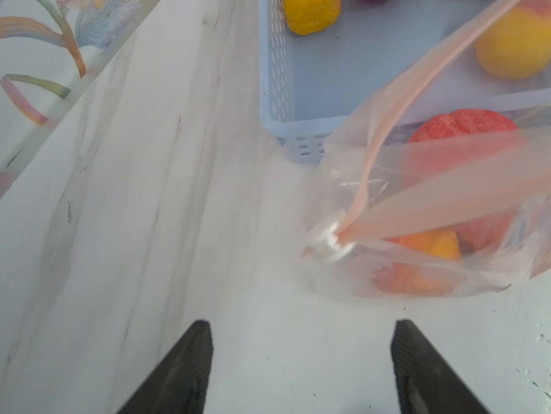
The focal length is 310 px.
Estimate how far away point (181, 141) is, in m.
0.304
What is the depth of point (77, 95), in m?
0.350
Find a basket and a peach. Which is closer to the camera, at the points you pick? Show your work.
Basket: pixel (323, 72), depth ~ 30.1 cm
Peach: pixel (521, 41), depth ~ 23.3 cm
Comparison: 23.3 < 30.1
Closer: peach
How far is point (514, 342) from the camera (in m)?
0.210
